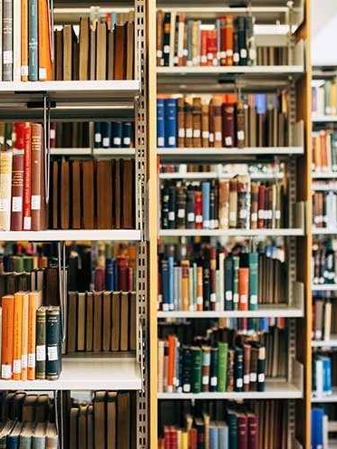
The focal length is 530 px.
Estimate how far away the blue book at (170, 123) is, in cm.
299.2
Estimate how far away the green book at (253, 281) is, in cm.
290.6
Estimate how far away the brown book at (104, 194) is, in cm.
174.2
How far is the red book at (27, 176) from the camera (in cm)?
162.8
